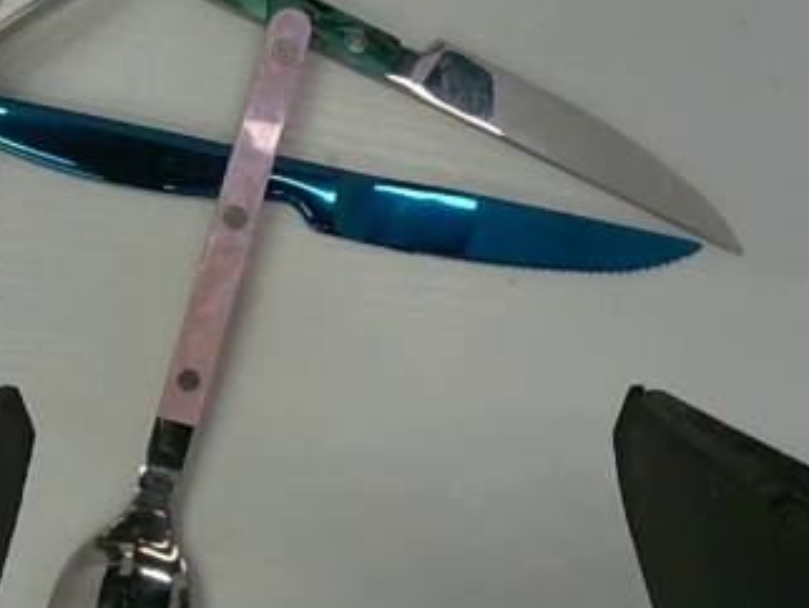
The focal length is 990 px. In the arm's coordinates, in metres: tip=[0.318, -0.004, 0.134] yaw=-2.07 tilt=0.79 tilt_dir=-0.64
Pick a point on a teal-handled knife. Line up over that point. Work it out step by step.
Teal-handled knife: pixel (456, 81)
Spot straight below the gripper: (257, 311)
Gap right in the image ≈ 0.057 m
Gap up in the image ≈ 0.064 m
Image right, in the arm's axes = (cos(yaw), sin(yaw)) = (cos(-2.07), sin(-2.07)) = (-0.479, -0.878)
Image up, in the arm's axes = (-sin(yaw), cos(yaw)) = (0.878, -0.479)
Move = gap right · image right + gap up · image up = 0.057 · (-0.479, -0.878) + 0.064 · (0.878, -0.479) = (0.029, -0.081) m
Goal = tip + move = (0.318, -0.004) + (0.029, -0.081) = (0.347, -0.085) m
Distance to move = √(0.029² + (-0.081)²) = 0.086 m
Already lined up (within 0.02 m)? 0.086 ≥ 0.02, so no
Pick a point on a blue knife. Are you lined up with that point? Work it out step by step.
Blue knife: pixel (400, 214)
Spot straight below the gripper: (257, 311)
Gap right in the image ≈ 0.041 m
Gap up in the image ≈ 0.027 m
Image right, in the arm's axes = (cos(yaw), sin(yaw)) = (cos(-2.07), sin(-2.07)) = (-0.479, -0.878)
Image up, in the arm's axes = (-sin(yaw), cos(yaw)) = (0.878, -0.479)
Move = gap right · image right + gap up · image up = 0.041 · (-0.479, -0.878) + 0.027 · (0.878, -0.479) = (0.004, -0.049) m
Goal = tip + move = (0.318, -0.004) + (0.004, -0.049) = (0.322, -0.053) m
Distance to move = √(0.004² + (-0.049)²) = 0.049 m
Lined up (within 0.02 m)? 0.049 ≥ 0.02, so no
